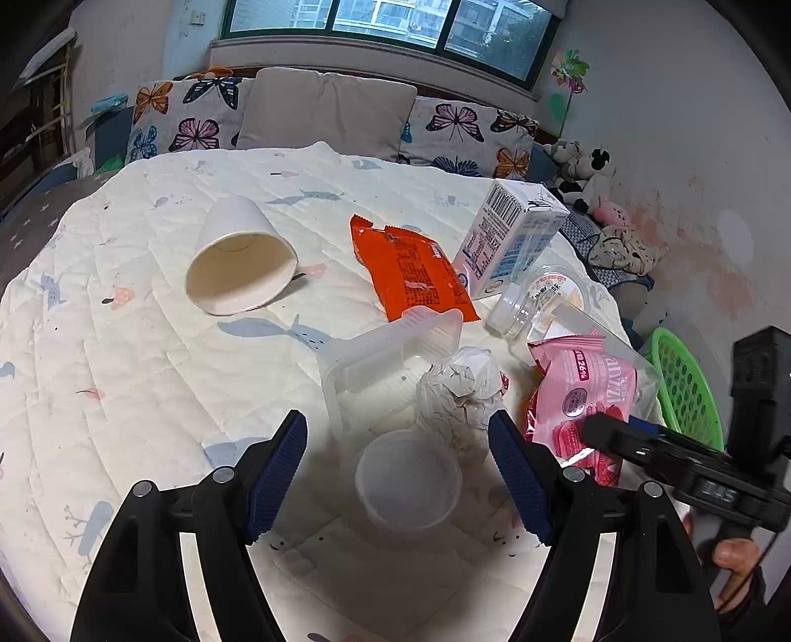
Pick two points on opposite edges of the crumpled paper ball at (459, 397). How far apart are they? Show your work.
Actual size ≈ 5.0 cm
Edges: (440, 437), (484, 349)
Apparent size = √((484 − 440)² + (437 − 349)²) = 98 px
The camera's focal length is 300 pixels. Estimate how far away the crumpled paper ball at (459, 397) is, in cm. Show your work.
Distance = focal length × actual size / apparent size = 300 × 5.0 / 98 = 15.3 cm
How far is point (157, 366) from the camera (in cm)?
15.3
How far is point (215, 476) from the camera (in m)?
0.069
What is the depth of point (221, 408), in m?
0.151
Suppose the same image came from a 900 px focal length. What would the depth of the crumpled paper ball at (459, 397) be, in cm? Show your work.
Distance = focal length × actual size / apparent size = 900 × 5.0 / 98 = 45.9 cm
